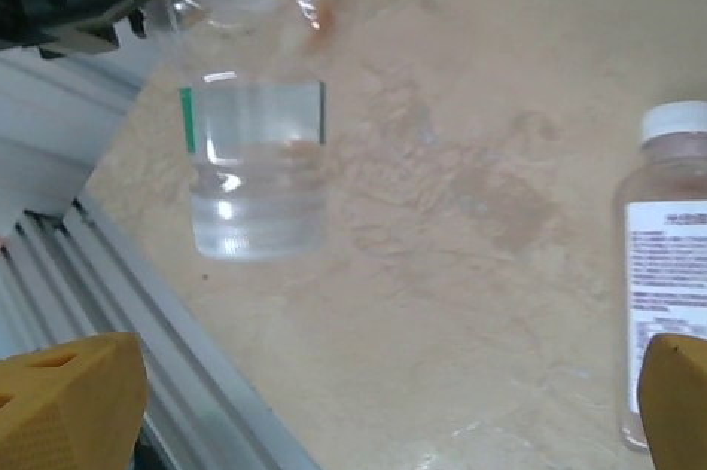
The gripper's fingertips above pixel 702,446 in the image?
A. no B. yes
B. yes
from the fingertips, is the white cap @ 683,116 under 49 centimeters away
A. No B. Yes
B. Yes
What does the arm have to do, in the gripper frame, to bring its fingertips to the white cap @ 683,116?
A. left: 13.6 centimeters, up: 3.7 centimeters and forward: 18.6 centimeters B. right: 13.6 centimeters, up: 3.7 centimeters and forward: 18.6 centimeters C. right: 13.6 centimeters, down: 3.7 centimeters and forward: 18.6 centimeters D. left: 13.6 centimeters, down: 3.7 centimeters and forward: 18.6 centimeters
C. right: 13.6 centimeters, down: 3.7 centimeters and forward: 18.6 centimeters
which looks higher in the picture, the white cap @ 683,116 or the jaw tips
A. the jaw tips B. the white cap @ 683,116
B. the white cap @ 683,116
